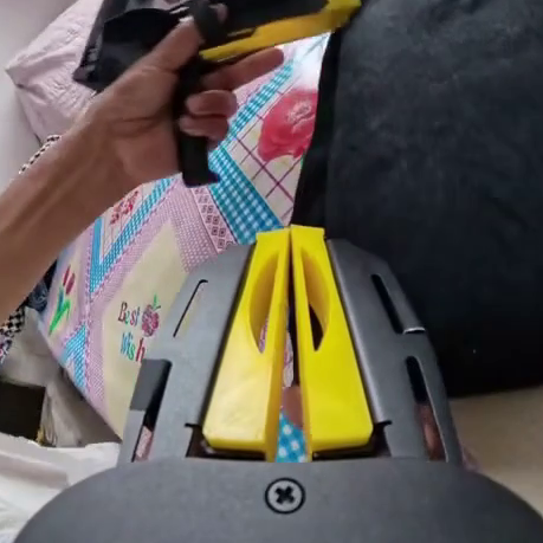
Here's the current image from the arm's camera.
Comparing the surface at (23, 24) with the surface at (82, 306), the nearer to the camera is the surface at (82, 306).
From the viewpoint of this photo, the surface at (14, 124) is 5.2 feet away.
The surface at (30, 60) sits 4.1 feet from the camera.
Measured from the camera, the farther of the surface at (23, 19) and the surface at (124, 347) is the surface at (23, 19).
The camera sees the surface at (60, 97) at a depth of 4.5 feet.
